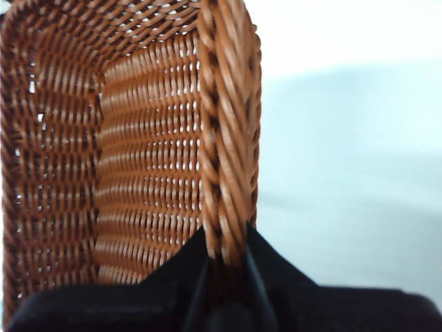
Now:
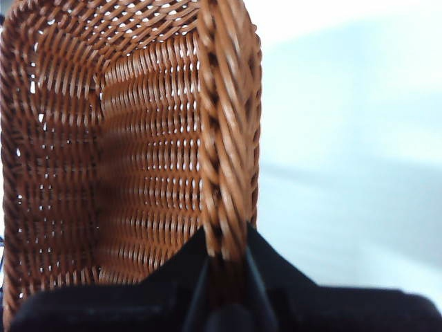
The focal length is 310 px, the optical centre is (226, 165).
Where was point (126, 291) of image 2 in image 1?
on the gripper
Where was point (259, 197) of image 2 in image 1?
hidden
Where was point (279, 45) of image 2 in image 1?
[299, 106]
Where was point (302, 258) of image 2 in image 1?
hidden
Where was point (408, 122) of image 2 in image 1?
[428, 190]
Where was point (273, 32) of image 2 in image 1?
[294, 93]
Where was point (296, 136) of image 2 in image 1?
[316, 194]
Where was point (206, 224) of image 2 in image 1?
moved
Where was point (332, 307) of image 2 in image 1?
on the gripper
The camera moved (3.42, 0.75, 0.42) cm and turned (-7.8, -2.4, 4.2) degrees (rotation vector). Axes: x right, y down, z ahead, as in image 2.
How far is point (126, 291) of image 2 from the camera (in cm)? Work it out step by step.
Match in image 1: it moves with the camera, so can't triangulate
Depth by eye ≈ 5.7 cm
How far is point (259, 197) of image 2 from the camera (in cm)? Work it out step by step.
Match in image 1: hidden, so can't triangulate
Depth by eye ≈ 30.7 cm
